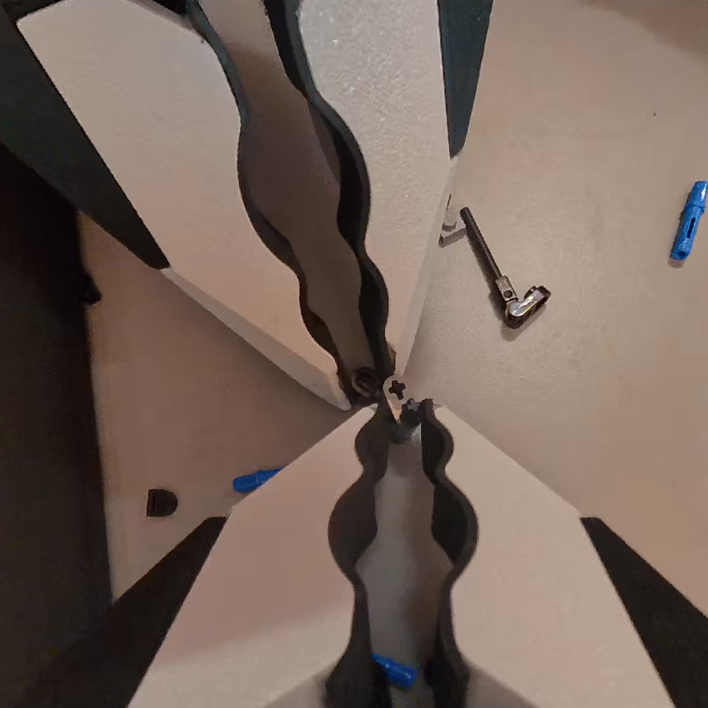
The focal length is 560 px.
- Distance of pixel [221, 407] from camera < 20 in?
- Yes.
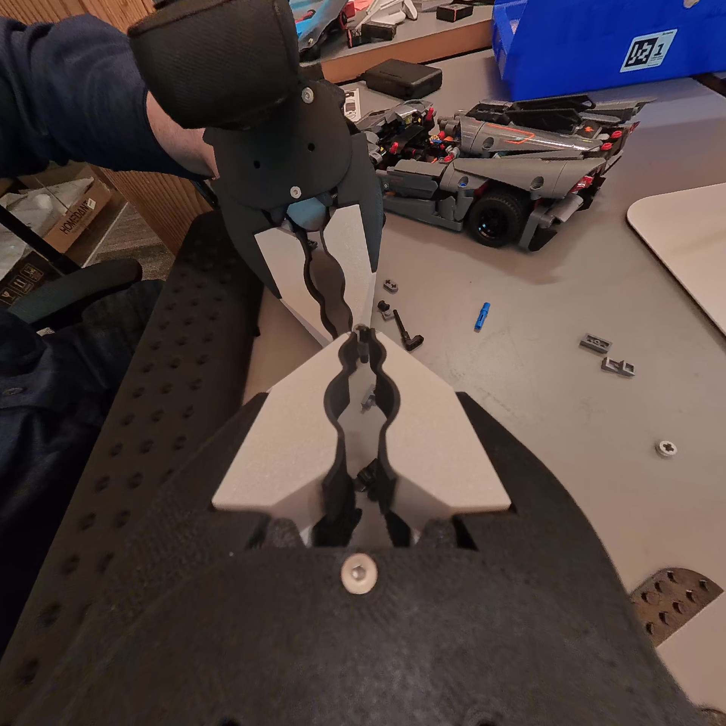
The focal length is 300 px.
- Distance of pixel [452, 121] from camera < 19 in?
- Yes.
